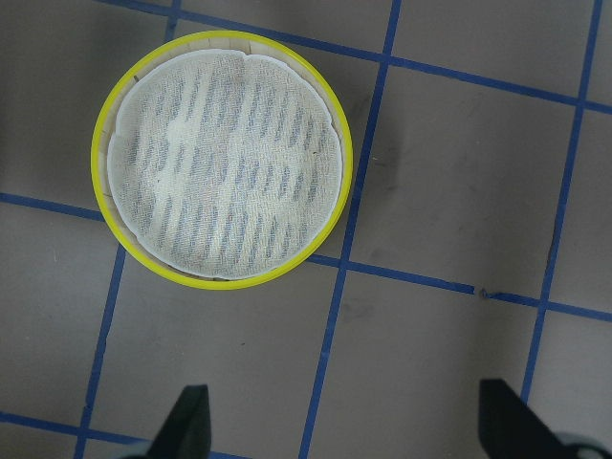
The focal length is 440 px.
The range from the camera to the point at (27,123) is 19.0 inches.
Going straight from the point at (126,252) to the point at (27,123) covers 7.0 inches.
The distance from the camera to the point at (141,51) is 19.3 inches.
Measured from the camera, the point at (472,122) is 20.0 inches away.
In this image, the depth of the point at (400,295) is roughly 19.8 inches.
